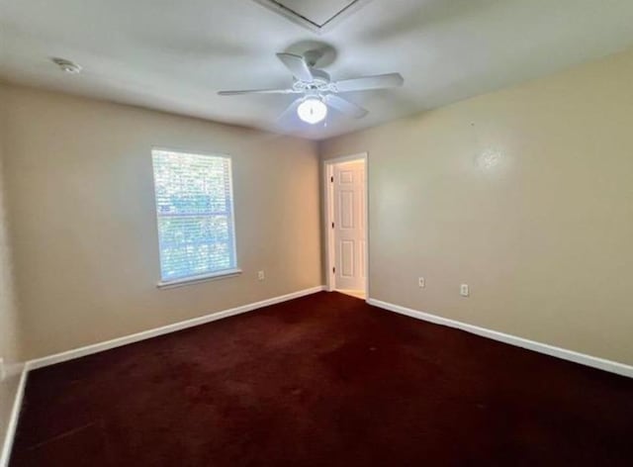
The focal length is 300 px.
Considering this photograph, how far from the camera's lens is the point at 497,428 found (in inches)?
69.2

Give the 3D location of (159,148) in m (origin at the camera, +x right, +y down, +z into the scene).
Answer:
(-1.65, -0.89, 3.13)

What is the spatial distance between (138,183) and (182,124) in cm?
81

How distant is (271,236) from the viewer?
4.11 metres

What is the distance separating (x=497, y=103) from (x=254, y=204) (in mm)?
2858

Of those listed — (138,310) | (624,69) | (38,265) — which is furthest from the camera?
(138,310)

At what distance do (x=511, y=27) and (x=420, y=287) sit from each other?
2.56m

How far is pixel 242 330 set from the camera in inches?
129

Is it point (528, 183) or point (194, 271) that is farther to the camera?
point (194, 271)

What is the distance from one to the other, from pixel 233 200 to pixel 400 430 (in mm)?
2941

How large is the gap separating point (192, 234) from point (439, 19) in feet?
9.93

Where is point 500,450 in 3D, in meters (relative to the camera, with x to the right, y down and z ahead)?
(0.99, 1.17, 1.61)

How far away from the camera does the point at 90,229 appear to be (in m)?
2.76

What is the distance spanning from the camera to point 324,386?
2221 millimetres

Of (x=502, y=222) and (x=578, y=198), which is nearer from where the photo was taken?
(x=578, y=198)

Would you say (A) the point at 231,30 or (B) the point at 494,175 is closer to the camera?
(A) the point at 231,30

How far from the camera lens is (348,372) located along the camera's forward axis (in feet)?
7.88

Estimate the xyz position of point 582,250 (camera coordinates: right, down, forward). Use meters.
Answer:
(2.12, 0.14, 2.38)

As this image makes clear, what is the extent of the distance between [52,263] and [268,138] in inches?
105

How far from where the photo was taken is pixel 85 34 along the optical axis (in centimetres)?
176

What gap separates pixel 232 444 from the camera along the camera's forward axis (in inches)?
66.7

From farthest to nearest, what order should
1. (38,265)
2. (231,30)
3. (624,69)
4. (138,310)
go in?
(138,310) > (38,265) > (624,69) > (231,30)

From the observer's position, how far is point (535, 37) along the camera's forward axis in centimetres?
189
